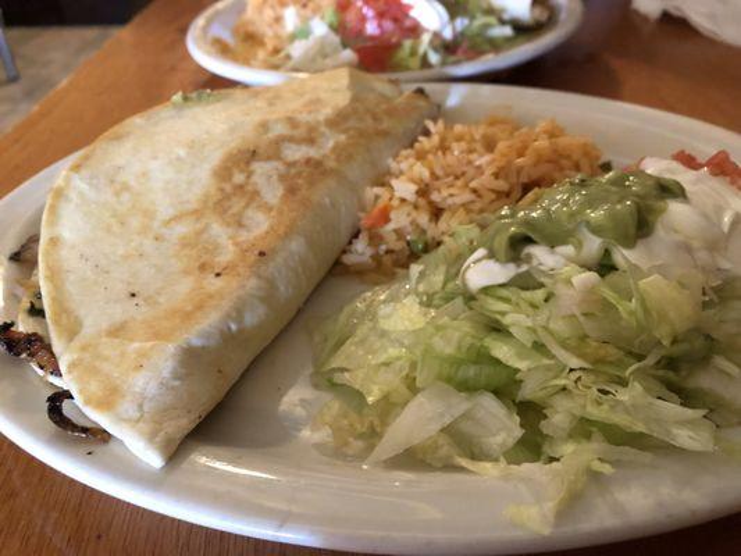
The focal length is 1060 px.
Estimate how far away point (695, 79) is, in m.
0.627
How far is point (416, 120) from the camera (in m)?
0.529
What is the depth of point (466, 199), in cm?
47.5
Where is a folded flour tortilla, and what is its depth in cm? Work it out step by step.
Location: (206, 239)
Edge pixels: (67, 387), (362, 75)
Size in the image = sqrt((362 - 67)^2 + (387 - 75)^2) = 429 px
Physical size ≈ 18.0 cm
Distance from the camera = focal length * physical size / size in the image = 1060 * 18.0 / 429 = 44.5 cm
